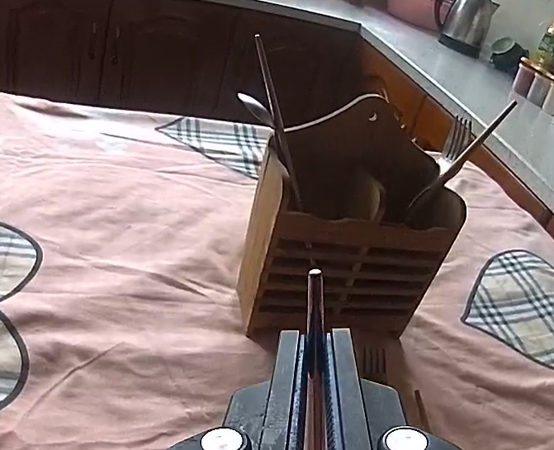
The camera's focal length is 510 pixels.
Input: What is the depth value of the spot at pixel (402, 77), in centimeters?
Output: 117.5 centimeters
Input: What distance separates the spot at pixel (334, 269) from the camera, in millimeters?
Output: 370 millimeters
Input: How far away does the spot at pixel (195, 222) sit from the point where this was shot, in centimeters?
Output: 48.8 centimeters
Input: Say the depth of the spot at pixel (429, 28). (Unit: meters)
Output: 1.695 meters
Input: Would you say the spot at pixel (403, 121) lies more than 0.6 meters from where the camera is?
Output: yes
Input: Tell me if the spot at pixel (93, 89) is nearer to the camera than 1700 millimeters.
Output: yes
